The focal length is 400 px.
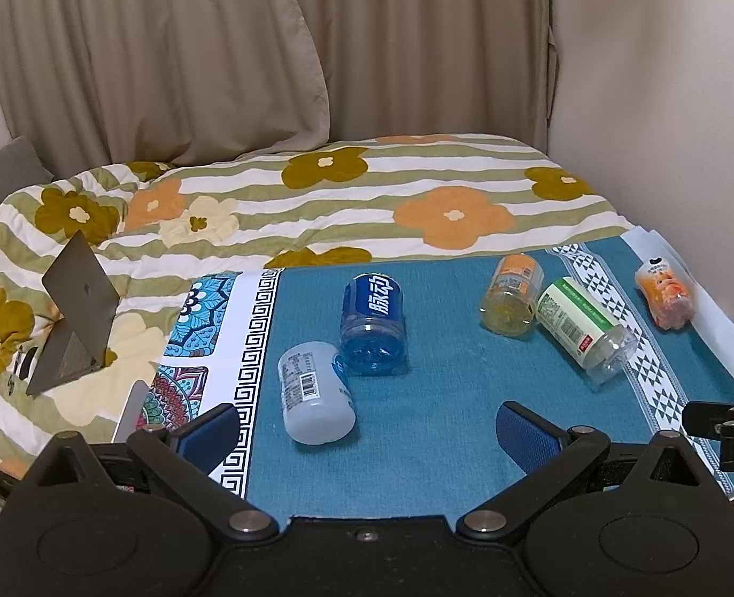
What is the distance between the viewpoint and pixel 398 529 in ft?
0.192

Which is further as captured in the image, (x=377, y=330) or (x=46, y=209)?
(x=46, y=209)

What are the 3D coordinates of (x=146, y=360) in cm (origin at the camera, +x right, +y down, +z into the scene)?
(-41.7, 11.3, 66.7)

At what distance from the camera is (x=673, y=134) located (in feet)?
2.474

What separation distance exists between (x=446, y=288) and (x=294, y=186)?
0.768 meters

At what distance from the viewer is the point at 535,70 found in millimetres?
1267

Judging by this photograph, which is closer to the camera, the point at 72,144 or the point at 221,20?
the point at 221,20

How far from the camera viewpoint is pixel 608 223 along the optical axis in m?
0.817

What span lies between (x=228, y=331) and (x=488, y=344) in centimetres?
29.6

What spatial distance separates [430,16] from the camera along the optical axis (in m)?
1.171

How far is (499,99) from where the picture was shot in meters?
1.404

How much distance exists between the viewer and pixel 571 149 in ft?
4.145

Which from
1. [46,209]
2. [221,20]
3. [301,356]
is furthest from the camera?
[221,20]

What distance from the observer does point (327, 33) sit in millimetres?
1178

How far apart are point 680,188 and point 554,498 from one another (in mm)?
1115

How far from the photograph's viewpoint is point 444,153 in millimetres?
1194

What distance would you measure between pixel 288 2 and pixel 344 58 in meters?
0.326

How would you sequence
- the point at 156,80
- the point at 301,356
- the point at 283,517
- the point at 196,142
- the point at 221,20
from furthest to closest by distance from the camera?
the point at 196,142 > the point at 156,80 > the point at 221,20 > the point at 301,356 > the point at 283,517

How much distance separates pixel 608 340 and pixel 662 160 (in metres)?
0.869

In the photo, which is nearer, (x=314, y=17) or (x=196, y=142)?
(x=314, y=17)

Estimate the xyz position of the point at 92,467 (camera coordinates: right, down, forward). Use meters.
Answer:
(-0.062, 0.037, 0.068)

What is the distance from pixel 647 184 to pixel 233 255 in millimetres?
1148

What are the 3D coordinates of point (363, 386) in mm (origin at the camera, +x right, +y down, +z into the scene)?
(-3, 85, 382)
